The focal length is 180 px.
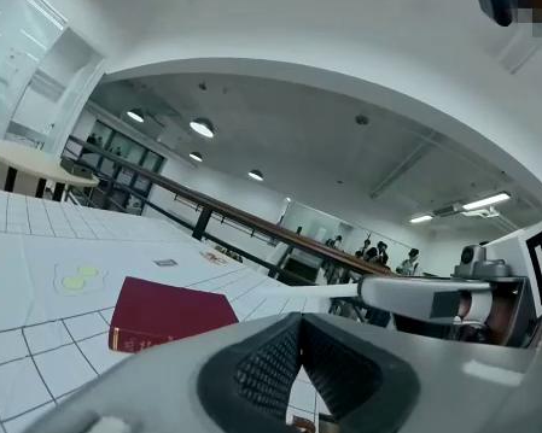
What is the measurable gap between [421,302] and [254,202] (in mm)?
5774

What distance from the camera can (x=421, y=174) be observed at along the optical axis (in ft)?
10.339

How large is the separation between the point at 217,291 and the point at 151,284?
0.222 metres

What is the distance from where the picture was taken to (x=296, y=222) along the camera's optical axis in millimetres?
5493

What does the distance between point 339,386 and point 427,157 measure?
13.464 ft

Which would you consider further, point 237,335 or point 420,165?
point 420,165

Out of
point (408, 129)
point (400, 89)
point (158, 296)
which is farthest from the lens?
point (408, 129)

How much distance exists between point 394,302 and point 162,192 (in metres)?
7.563

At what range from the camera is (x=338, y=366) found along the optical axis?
0.064 metres

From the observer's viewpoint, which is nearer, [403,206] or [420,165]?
[420,165]

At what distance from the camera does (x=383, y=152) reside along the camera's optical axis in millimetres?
3227

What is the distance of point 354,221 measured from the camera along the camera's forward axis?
4.969 m

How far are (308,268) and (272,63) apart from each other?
5.506 meters

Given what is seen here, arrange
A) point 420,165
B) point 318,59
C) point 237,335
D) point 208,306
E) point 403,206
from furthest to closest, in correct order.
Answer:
point 403,206, point 420,165, point 318,59, point 208,306, point 237,335

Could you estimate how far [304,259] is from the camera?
580.5 centimetres

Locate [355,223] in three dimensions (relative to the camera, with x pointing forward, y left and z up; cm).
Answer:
(494.3, -245.3, -19.9)

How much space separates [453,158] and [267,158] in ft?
15.941

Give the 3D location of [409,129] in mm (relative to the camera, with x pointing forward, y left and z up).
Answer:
(2332, -2220, 1479)

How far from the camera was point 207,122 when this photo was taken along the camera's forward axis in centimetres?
326.1

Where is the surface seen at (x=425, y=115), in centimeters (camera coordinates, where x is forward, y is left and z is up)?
(91.9, -105.0, 73.9)

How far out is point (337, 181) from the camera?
5.211 meters

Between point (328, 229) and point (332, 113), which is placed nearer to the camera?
point (332, 113)

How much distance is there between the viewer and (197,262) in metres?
0.664
